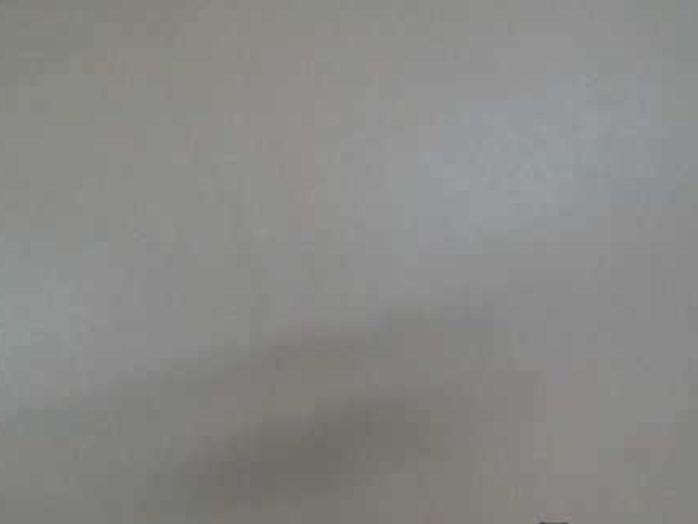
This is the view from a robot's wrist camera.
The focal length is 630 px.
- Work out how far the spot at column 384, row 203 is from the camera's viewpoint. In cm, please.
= 59.0
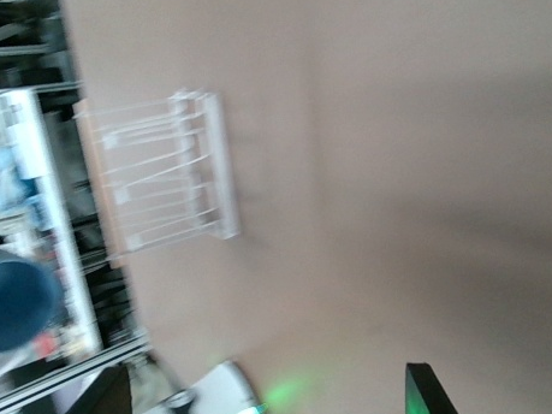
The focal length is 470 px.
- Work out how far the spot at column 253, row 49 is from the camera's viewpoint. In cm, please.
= 59.4
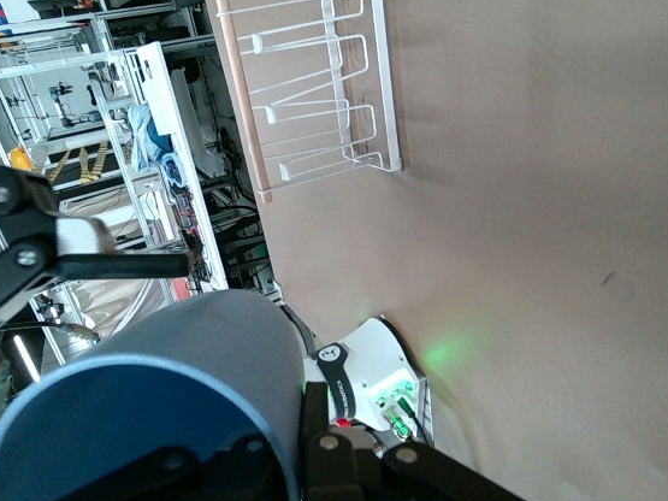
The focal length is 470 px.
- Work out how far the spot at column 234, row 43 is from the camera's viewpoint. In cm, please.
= 57.9
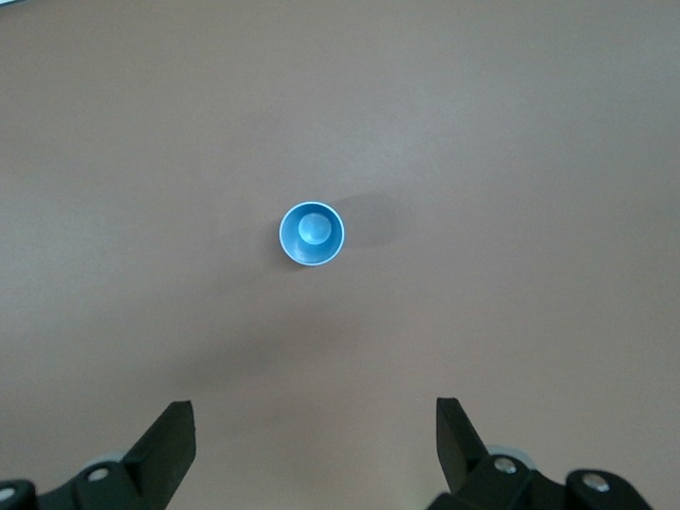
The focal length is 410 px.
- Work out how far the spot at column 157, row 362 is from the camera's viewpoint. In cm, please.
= 62.4
